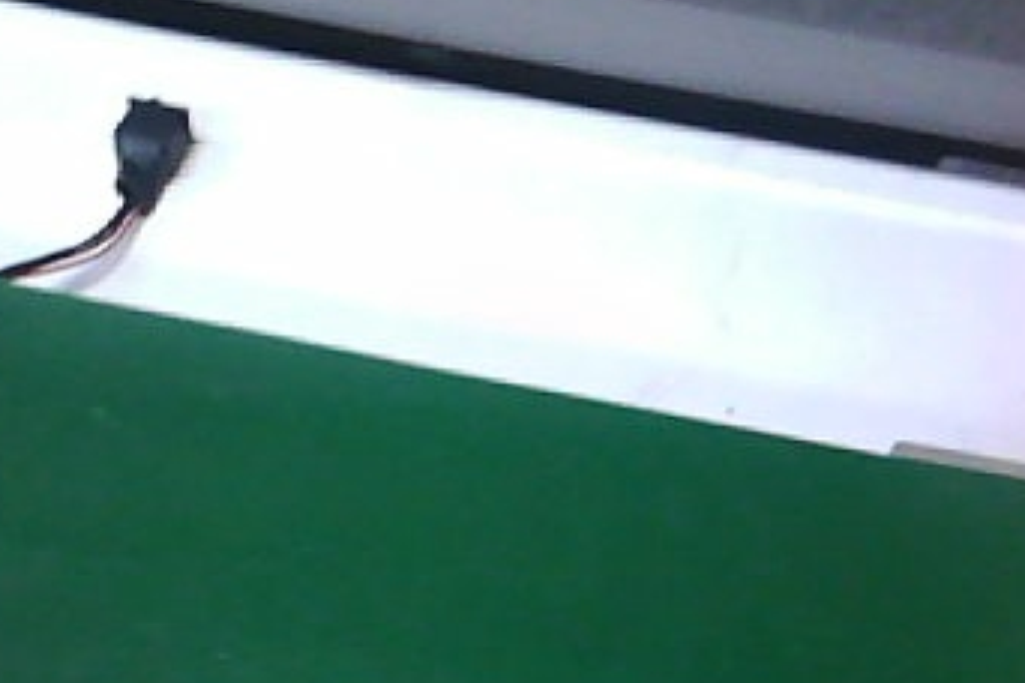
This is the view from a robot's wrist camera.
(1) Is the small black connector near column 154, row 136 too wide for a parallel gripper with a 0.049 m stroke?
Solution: no
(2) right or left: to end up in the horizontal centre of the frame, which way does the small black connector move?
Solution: right
